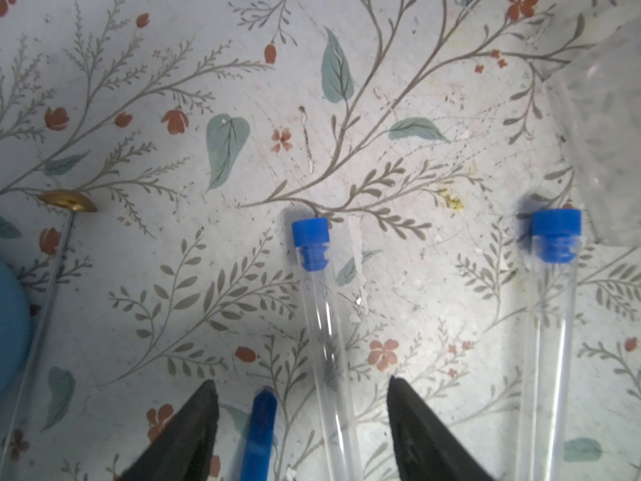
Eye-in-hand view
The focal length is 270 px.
From where this photo was taken, how far away is the spot at pixel (42, 205), in cm?
Answer: 11.6
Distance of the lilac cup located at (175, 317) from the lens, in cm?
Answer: no lilac cup visible
